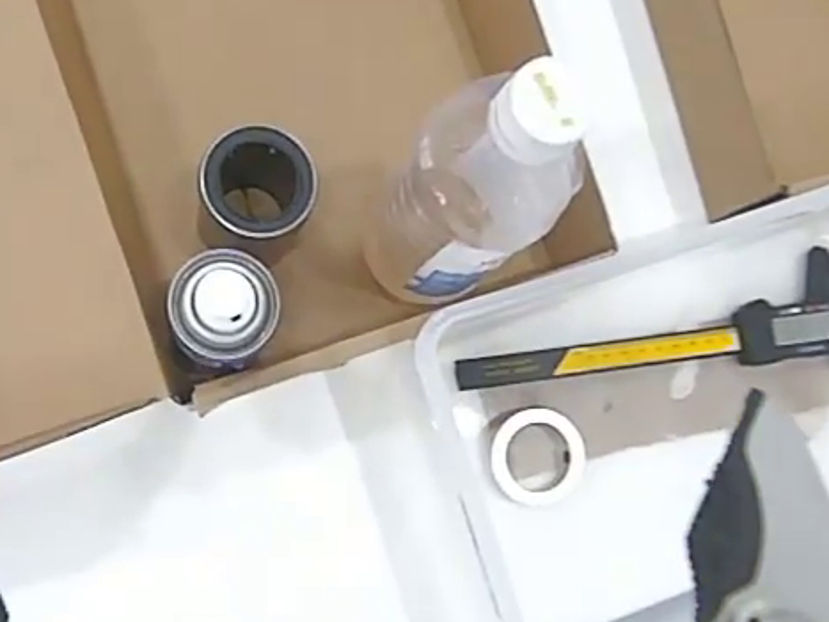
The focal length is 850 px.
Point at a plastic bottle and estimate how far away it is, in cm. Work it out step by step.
Pixel: (492, 173)
Edges: (429, 120), (523, 249)
Size in the image = sqrt((523 - 429)**2 + (249 - 120)**2) = 160 px
Real size ~ 6.0 cm
Distance = focal length * real size / size in the image = 850 * 6.0 / 160 = 31.9 cm
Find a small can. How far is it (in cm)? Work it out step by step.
Pixel: (224, 303)
Edges: (223, 249), (223, 372)
Size in the image = 372 - 249 = 123 px
Real size ~ 4.8 cm
Distance = focal length * real size / size in the image = 850 * 4.8 / 123 = 33.2 cm
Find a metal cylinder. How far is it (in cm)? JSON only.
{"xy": [256, 180], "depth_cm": 39.1}
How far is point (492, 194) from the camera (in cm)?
30.3
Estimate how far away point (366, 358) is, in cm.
43.9
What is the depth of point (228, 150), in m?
0.361
